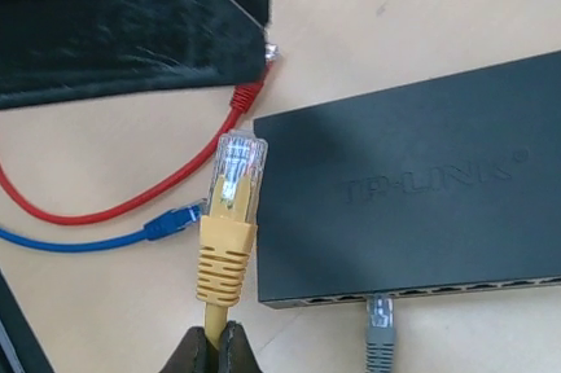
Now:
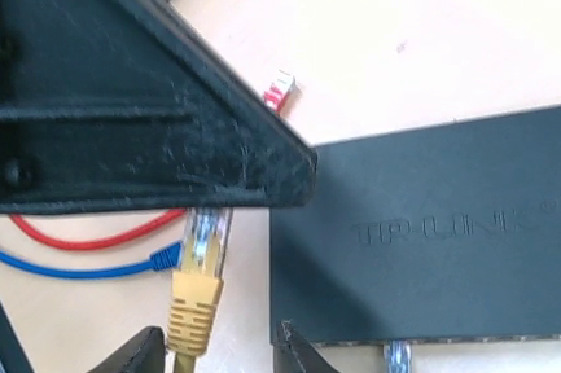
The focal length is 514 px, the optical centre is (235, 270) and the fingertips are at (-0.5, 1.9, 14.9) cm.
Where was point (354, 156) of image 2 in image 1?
[335, 117]
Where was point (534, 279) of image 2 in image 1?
[508, 227]
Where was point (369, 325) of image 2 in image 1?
[352, 280]
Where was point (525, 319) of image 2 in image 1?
[499, 266]
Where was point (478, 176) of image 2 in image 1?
[454, 131]
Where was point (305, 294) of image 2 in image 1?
[290, 255]
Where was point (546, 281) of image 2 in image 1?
[519, 229]
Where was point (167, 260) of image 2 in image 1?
[161, 229]
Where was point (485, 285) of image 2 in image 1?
[461, 235]
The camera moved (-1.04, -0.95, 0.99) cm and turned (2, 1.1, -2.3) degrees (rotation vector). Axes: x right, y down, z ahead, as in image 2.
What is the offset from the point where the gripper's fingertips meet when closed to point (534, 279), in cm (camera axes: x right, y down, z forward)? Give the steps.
Same point in image 1: (508, 227)
Lens distortion: small
Without the rotation = (508, 227) rotated by (-2, -1.1, 2.3) degrees = (496, 256)
Disparity in x = 496 - 534 = -38 px
Pixels from centre = 496 - 235 = 261 px
Depth = (focal length * move right - pixels from centre * move ahead) / disparity = (514 * (-1.04) - 261 * 0.99) / (-38) = (-534.56 - 258.39) / (-38) = -792.95 / (-38) = 20.9 cm
Right of the camera = (x - centre x) * depth / focal length = (534 - 235) * 20.9 / 514 = 12.2 cm
Down from the camera = (y - centre y) * depth / focal length = (279 - 270) * 20.9 / 514 = 0.4 cm
Offset = (right, down, depth) - fingertips = (12.2, 0.4, 20.9) - (-0.5, 1.9, 14.9) = (12.7, -1.5, 6.0) cm
Would the fingertips close on that exact spot? no
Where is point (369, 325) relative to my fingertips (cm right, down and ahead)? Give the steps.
Same point in image 1: (352, 280)
Lens distortion: small
Without the rotation = (352, 280) rotated by (-2, -1.1, 2.3) degrees = (341, 302)
Disparity in x = 341 - 369 = -28 px
Pixels from centre = 341 - 235 = 106 px
Depth = (focal length * move right - pixels from centre * move ahead) / disparity = (514 * (-1.04) - 106 * 0.99) / (-28) = (-534.56 - 104.94) / (-28) = -639.5 / (-28) = 22.8 cm
Right of the camera = (x - centre x) * depth / focal length = (369 - 235) * 22.8 / 514 = 5.9 cm
Down from the camera = (y - centre y) * depth / focal length = (325 - 270) * 22.8 / 514 = 2.4 cm
Offset = (right, down, depth) - fingertips = (5.9, 2.4, 22.8) - (-0.5, 1.9, 14.9) = (6.4, 0.5, 7.9) cm
Would the fingertips close on that exact spot? no
